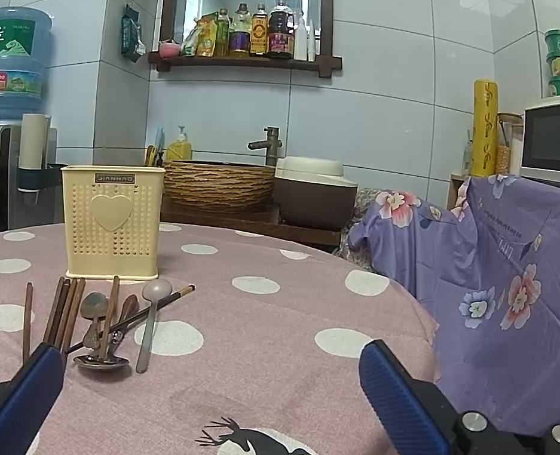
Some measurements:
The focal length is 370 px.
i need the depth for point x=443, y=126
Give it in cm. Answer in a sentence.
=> Measured from the camera, point x=443, y=126 is 138.2cm away.
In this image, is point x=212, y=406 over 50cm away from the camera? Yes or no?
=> No.
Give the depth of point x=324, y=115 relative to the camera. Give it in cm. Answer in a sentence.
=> From where the picture was taken, point x=324, y=115 is about 141.1cm away.
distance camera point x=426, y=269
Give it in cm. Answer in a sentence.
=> Point x=426, y=269 has a depth from the camera of 93.7cm.
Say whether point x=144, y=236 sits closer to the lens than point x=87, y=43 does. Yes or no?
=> Yes.
